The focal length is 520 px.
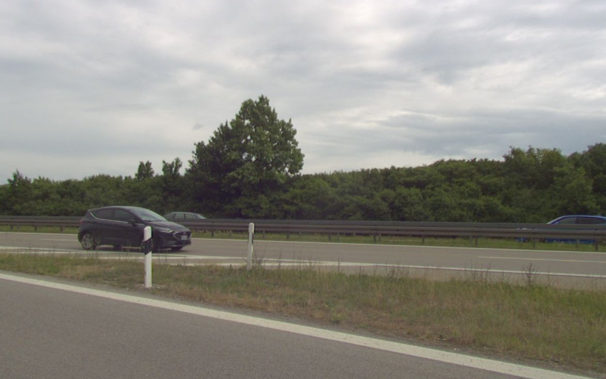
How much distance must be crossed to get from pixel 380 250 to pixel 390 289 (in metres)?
9.65

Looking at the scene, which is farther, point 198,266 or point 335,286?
point 198,266

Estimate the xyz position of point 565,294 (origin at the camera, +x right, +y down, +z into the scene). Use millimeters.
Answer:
(4101, 1612, 8496)

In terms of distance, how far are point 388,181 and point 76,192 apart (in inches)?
1316

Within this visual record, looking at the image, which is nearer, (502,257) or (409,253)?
(502,257)

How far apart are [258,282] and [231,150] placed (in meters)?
38.1

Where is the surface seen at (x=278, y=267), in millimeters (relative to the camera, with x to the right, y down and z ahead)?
(-604, 1848, 12629)

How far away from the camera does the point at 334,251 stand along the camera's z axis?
1812cm

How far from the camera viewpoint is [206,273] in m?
10.6

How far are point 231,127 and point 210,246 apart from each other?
2860 cm

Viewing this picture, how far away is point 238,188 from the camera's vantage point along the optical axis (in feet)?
161

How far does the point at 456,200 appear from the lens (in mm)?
39155

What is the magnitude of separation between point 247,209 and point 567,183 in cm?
2546

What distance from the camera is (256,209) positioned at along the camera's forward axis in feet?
148

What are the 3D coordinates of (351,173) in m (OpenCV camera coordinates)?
(4.39, -1.40, 47.85)

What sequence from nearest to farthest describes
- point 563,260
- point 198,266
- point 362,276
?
1. point 362,276
2. point 198,266
3. point 563,260

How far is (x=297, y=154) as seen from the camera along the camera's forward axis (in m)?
47.8

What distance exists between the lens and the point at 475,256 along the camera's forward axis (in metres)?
16.5

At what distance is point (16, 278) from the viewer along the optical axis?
1013cm

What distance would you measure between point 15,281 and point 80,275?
1.24m

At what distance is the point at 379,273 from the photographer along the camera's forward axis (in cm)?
1039

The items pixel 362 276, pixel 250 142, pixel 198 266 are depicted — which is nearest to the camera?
pixel 362 276

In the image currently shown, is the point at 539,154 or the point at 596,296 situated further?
the point at 539,154
